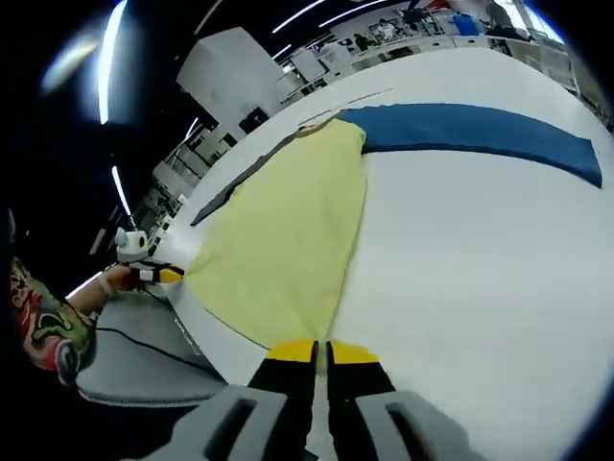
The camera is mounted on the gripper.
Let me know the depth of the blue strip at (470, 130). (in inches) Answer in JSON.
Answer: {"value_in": 5.7}
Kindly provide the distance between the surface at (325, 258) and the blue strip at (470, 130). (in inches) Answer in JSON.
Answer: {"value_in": 8.1}
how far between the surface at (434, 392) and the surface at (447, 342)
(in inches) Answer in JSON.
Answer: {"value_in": 1.1}
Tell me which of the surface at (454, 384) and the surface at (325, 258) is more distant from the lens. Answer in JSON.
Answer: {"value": "surface at (325, 258)"}
